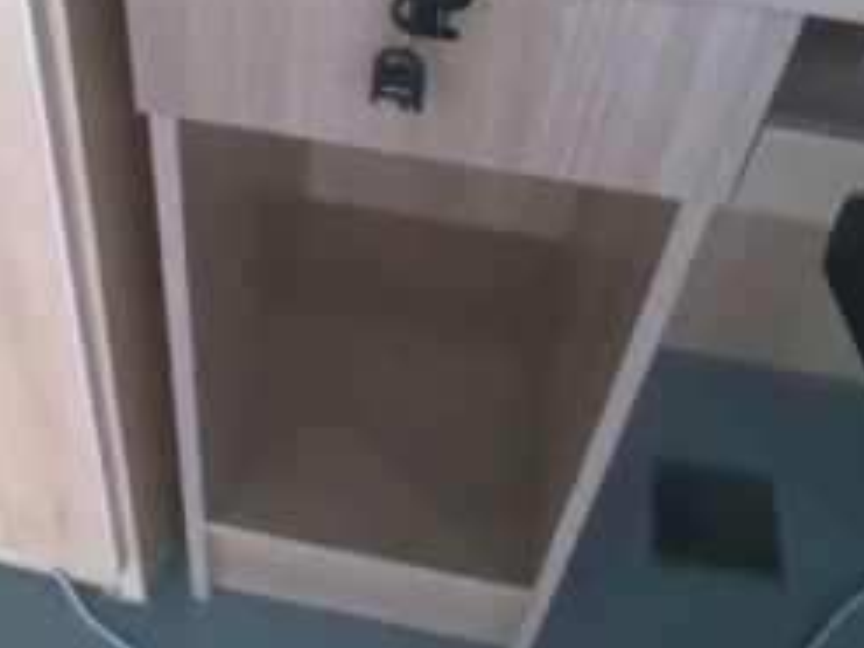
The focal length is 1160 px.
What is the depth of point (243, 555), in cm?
89.7
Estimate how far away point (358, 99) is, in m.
0.52
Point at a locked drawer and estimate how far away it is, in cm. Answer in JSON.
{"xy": [599, 85], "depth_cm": 49.1}
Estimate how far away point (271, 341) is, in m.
0.95
